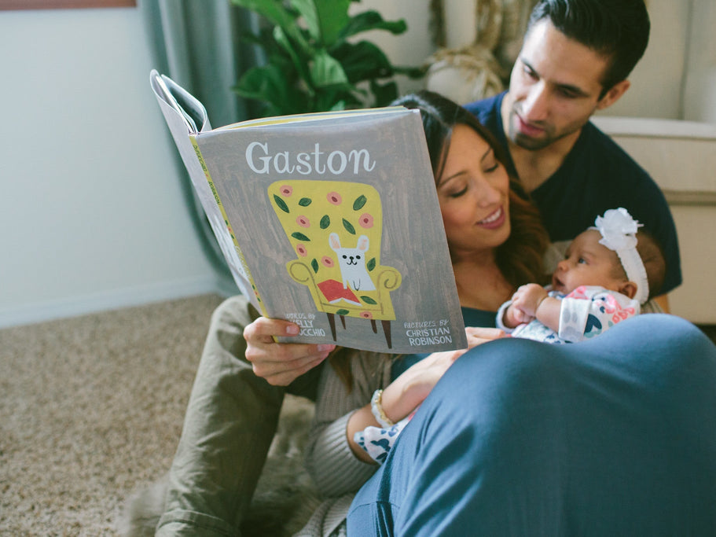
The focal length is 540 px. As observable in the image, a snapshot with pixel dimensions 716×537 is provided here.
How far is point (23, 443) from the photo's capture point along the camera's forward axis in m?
1.19

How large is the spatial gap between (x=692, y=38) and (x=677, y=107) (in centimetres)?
21

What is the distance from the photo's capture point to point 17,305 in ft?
5.76

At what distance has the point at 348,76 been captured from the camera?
1649mm

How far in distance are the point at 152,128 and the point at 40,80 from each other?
0.33 metres

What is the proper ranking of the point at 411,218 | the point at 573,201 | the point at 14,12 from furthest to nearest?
the point at 14,12, the point at 573,201, the point at 411,218

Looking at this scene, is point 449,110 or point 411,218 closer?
point 411,218

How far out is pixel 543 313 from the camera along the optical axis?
2.82 ft

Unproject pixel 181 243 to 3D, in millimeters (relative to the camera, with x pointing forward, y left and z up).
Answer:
(1906, 624, 89)

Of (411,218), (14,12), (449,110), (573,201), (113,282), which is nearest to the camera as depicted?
(411,218)

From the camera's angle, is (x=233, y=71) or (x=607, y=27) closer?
(x=607, y=27)

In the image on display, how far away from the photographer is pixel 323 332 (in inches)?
26.6

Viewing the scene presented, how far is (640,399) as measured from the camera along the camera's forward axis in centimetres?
51

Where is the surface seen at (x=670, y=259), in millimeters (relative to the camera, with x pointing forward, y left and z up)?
(1047, -597, 17)

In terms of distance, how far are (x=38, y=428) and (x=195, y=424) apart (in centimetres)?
60

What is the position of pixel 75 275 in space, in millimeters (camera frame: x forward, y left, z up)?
(1794, 942, -24)

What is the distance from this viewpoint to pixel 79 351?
1.58m

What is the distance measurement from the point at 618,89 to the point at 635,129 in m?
0.31

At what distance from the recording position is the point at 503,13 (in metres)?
1.74

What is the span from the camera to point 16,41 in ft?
5.10

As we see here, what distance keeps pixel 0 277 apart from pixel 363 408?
4.82ft

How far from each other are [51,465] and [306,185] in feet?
3.10
